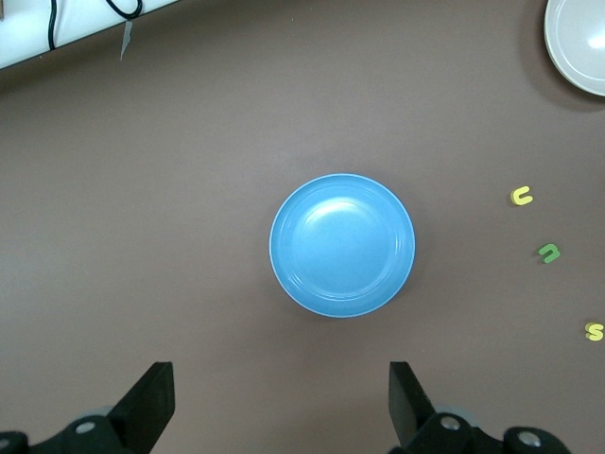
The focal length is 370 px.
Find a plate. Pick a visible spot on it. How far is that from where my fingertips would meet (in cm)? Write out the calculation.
Where the fingertips would meet: at (282, 369), depth ≈ 16.4 cm
Plate: at (343, 240), depth ≈ 51.9 cm
Ahead = object depth - fingertip depth = 51.9 - 16.4 = 35.5 cm
Right of the fingertips ≈ 6.4 cm
Down from the fingertips ≈ -4.9 cm
Total distance = √(ahead² + right² + down²) = √(35.5² + 6.4² + (-4.9)²) = 36.4 cm
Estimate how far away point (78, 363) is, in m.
0.56
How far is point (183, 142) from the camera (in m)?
0.52
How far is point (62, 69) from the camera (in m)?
0.52
